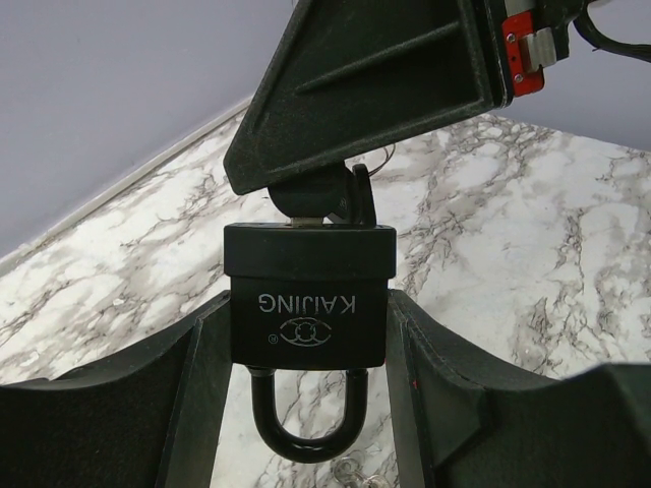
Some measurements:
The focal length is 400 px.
| the inserted key at pixel <323, 195> camera range | 130 millimetres. |
| camera-to-spot at <163, 94> distance | 566 millimetres. |
| camera range to the spot at <585, 48> | 501 millimetres. |
| depth offset the padlock at pixel <305, 295> relative to the spot at <436, 423> | 50 millimetres. |
| range to the spot at <103, 219> | 488 millimetres. |
| farther object (the spot at <195, 375> | the spot at <455, 131>) | The spot at <455, 131>. |
| spatial distance the inserted key at pixel <323, 195> to the padlock at pixel <305, 295> | 33 millimetres. |
